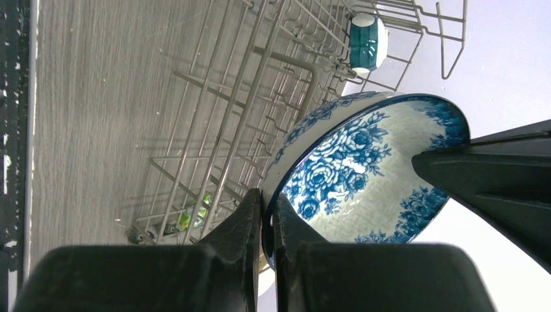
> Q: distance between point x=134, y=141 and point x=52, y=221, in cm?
12.7 centimetres
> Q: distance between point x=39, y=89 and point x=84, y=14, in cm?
8.0 centimetres
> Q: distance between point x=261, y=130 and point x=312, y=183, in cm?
37.4 centimetres
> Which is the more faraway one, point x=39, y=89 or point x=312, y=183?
point x=39, y=89
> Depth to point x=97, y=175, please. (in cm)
33.4 centimetres
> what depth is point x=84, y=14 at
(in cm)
25.5 centimetres
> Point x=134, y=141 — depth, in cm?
35.3 centimetres
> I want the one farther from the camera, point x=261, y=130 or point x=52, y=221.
point x=261, y=130
